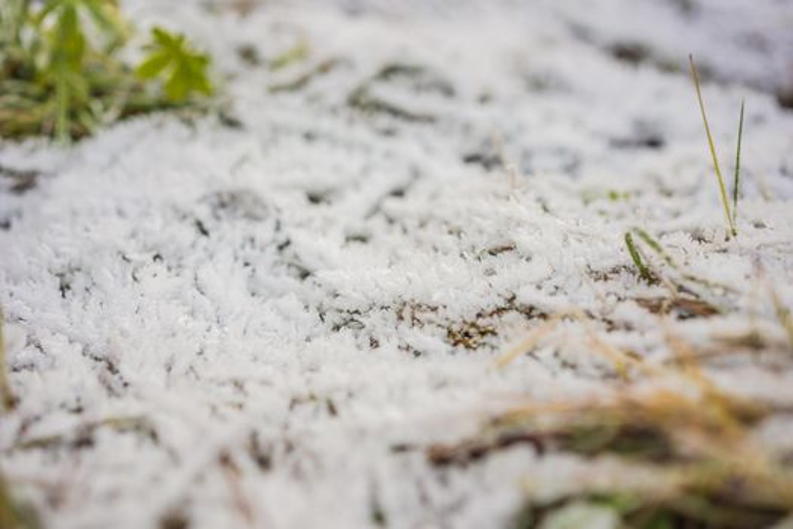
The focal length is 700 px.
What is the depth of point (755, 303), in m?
0.18
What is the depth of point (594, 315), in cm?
19.7
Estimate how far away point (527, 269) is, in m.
0.21
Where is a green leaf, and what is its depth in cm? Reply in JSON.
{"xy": [175, 65], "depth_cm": 30.5}
